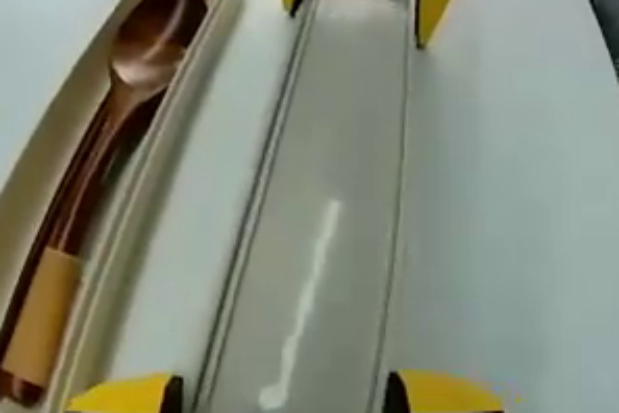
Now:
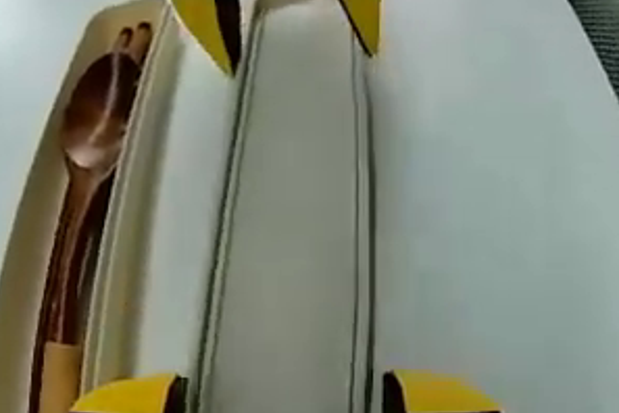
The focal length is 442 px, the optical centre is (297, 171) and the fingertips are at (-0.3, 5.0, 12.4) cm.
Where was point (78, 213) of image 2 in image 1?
[110, 126]
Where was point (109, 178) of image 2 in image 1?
[154, 99]
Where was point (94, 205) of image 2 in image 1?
[131, 122]
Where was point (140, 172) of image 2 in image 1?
[182, 110]
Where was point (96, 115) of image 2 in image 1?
[153, 37]
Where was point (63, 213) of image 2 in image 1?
[93, 123]
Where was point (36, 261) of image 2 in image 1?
[51, 169]
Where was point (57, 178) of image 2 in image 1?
[94, 89]
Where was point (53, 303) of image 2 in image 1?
[62, 208]
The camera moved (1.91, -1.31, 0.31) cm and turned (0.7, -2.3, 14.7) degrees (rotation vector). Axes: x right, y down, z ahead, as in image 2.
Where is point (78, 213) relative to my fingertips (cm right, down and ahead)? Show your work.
Match in image 1: (110, 126)
Lens distortion: too large to triangulate
Depth ≈ 16.1 cm
Right of the camera ≈ -8.8 cm
Down from the camera ≈ 1.7 cm
From the fingertips = (right, down, depth) − fingertips = (-8.8, 1.7, 16.1) − (-0.3, 5.0, 12.4) = (-8.5, -3.3, 3.7) cm
Between the fingers? no
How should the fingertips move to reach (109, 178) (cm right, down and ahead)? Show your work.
Match in image 1: (154, 99)
Lens distortion: too large to triangulate
Depth ≈ 16.6 cm
Right of the camera ≈ -7.5 cm
Down from the camera ≈ 0.3 cm
From the fingertips = (right, down, depth) − fingertips = (-7.5, 0.3, 16.6) − (-0.3, 5.0, 12.4) = (-7.2, -4.7, 4.2) cm
Between the fingers? no
